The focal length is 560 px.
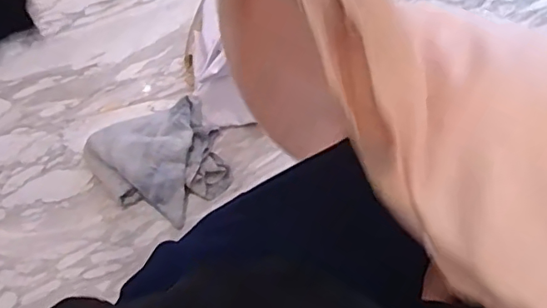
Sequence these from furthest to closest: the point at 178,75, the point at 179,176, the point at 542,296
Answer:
the point at 178,75
the point at 179,176
the point at 542,296

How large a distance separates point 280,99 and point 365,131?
220mm

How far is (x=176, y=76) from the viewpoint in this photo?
1.34 metres

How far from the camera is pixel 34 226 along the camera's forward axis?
117.4 cm

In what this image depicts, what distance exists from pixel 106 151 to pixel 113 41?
1.196 feet

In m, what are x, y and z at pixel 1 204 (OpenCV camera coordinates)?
(-0.596, 0.110, 1.193)

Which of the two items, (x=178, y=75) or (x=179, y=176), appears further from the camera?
(x=178, y=75)

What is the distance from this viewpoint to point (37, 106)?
4.277 ft

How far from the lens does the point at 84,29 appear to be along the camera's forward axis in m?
1.40

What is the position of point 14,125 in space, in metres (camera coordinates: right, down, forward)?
(-0.610, -0.068, 1.278)

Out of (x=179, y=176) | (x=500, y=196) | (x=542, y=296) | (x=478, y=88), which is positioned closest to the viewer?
(x=542, y=296)

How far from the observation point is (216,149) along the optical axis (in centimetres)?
124.0

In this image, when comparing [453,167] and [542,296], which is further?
[453,167]

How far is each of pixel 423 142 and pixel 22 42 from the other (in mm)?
1171

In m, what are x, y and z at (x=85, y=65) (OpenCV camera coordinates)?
(-0.476, -0.223, 1.378)

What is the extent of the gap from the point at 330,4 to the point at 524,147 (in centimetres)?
18.4

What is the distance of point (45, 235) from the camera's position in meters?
1.17

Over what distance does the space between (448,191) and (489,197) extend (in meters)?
0.03

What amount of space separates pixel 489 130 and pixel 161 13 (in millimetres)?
1139

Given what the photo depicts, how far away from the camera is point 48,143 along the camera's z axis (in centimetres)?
126.4

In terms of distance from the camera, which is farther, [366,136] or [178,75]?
[178,75]

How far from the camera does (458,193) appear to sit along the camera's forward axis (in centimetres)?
44.2

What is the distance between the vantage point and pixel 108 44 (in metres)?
1.40
